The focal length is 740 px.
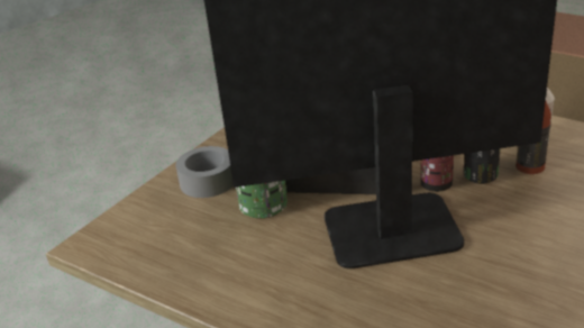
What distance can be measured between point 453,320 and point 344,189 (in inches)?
14.83

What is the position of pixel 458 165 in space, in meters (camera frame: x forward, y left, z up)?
(1.430, -0.326, -0.003)

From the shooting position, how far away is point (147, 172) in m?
2.820

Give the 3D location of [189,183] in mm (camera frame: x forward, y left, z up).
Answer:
(1405, 192, -37)

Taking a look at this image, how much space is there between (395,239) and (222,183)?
36.2 centimetres

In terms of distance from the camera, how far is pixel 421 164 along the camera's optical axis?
4.454 ft

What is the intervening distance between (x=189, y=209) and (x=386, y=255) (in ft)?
1.295

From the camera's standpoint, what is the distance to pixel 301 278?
1.195 m

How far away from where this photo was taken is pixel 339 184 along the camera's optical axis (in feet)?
4.504

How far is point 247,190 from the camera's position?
130.7 centimetres

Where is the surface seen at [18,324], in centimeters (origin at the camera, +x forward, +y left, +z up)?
(218.4, 78.6, -46.2)

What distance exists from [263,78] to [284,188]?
30.4 centimetres

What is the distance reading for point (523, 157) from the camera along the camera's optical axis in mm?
1372

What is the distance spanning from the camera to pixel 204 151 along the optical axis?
4.809 ft

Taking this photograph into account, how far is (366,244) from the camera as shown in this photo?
4.055 feet

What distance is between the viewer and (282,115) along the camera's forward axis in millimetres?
1125
